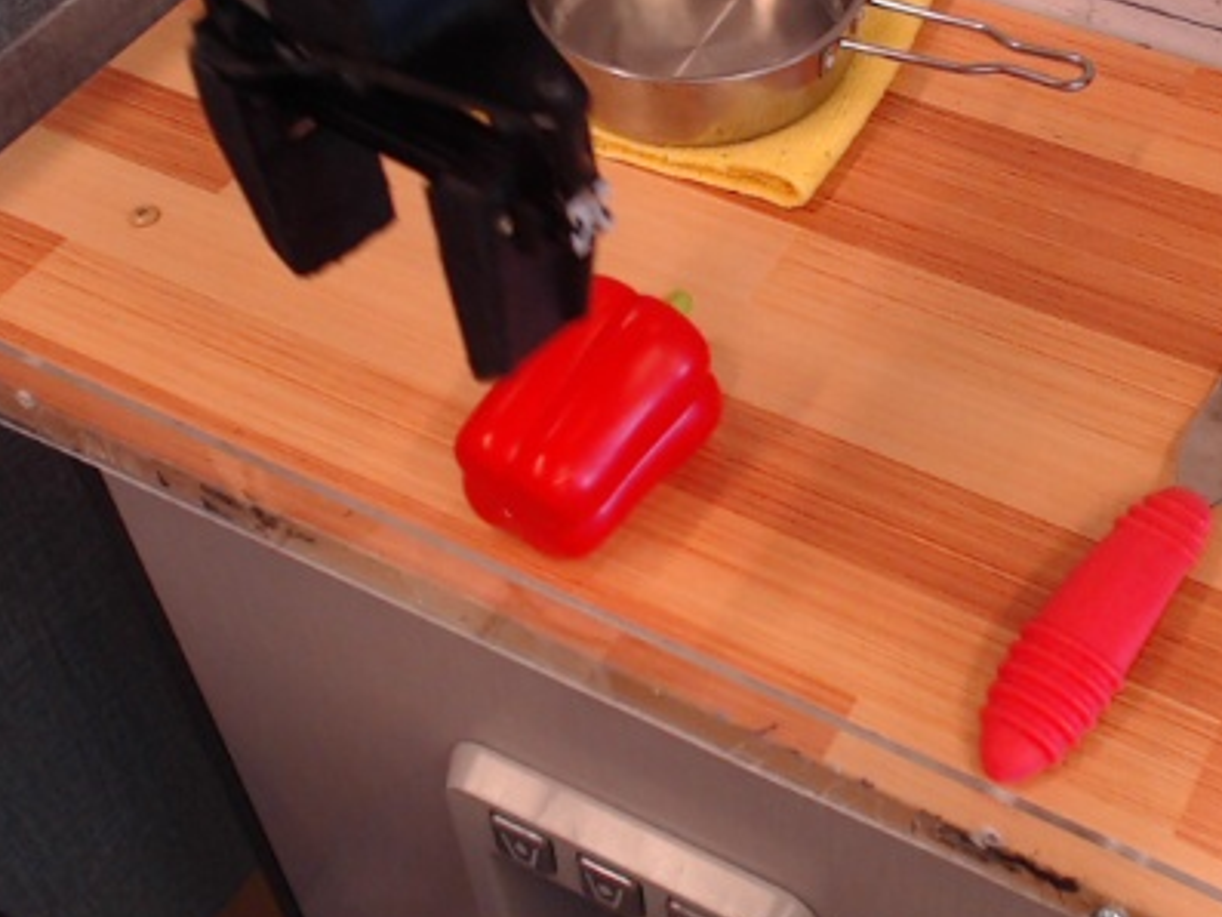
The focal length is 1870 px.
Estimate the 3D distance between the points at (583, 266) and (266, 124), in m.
0.067
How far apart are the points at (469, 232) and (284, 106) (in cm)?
6.2
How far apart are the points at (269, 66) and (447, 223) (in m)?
0.057
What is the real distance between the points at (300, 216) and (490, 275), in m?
0.068
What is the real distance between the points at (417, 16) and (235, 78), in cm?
4.9
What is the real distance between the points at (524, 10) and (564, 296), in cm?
5.8
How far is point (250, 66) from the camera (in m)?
0.352
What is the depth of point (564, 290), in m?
0.356
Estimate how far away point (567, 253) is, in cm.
35.2
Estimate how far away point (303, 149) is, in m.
0.367
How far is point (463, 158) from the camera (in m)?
0.320
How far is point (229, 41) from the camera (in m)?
0.352
